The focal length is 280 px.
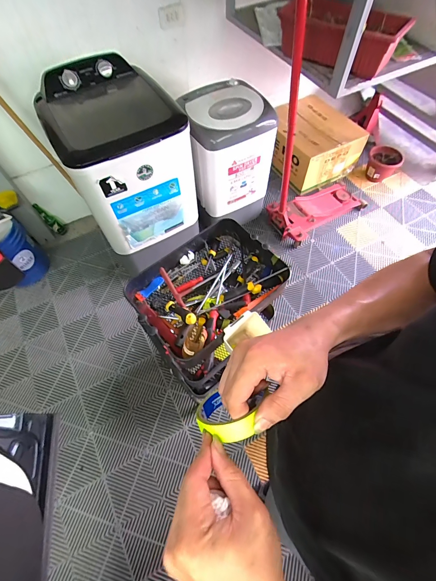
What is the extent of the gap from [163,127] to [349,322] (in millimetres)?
1004

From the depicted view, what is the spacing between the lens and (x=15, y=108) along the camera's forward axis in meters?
1.326

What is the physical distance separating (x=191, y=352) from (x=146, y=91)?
1.122 m

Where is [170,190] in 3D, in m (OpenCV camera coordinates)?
(-0.208, -0.440, 1.256)

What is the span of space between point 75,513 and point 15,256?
123.9 cm

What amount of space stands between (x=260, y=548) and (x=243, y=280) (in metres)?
0.704

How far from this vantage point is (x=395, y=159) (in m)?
1.879

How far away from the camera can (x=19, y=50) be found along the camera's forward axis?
4.058 ft

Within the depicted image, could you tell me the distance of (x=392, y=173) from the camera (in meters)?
2.013

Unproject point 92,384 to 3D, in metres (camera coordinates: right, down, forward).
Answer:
(-0.630, 0.474, 1.430)

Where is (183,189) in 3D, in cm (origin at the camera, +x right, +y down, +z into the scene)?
(-16.0, -46.3, 130.3)

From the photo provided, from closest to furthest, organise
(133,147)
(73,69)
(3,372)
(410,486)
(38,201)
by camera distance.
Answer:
(410,486), (133,147), (73,69), (3,372), (38,201)

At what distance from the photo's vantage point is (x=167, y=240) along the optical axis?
4.986 feet

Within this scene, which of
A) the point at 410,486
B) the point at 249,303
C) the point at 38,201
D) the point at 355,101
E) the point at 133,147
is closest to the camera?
the point at 410,486

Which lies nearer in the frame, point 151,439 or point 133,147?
point 133,147

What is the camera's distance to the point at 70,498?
47.22 inches

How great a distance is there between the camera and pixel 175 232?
4.900 ft

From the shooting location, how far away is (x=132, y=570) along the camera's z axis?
3.654ft

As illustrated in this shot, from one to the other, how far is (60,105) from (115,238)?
0.570 m

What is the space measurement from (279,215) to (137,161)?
0.943m

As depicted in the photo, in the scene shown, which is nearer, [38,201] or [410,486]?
[410,486]

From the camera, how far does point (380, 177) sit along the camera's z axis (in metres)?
2.007

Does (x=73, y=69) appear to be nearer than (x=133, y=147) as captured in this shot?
No
